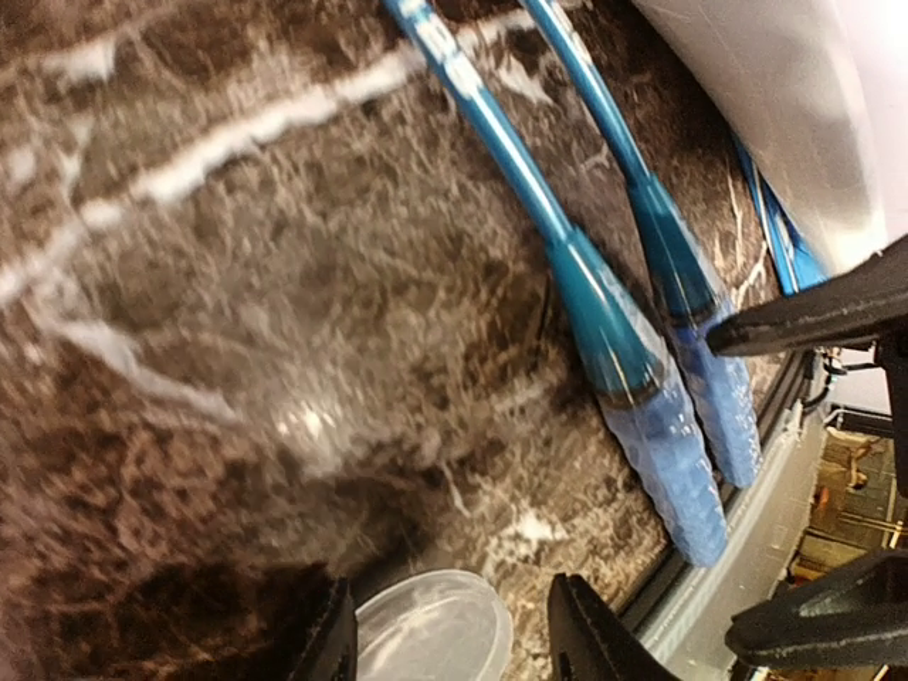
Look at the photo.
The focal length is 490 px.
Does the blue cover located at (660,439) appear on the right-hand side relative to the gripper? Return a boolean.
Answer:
True
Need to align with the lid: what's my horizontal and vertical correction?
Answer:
Left 0.1 in and down 1.2 in.
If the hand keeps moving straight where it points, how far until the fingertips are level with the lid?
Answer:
0.5 in.
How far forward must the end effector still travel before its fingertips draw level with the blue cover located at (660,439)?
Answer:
1.8 in.
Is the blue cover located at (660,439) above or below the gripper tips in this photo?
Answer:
Above.
